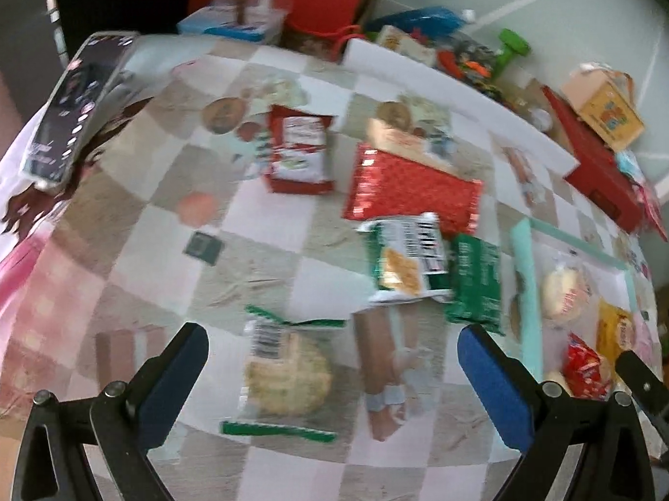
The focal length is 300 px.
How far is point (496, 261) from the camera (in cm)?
22.6
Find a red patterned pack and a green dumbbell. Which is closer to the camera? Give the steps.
Red patterned pack: pixel (298, 136), depth ~ 22.8 cm
Green dumbbell: pixel (515, 46), depth ~ 43.3 cm
Depths: 22.8 < 43.3
Closer to the camera: red patterned pack
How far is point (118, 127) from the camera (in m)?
0.216
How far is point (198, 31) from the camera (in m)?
0.327
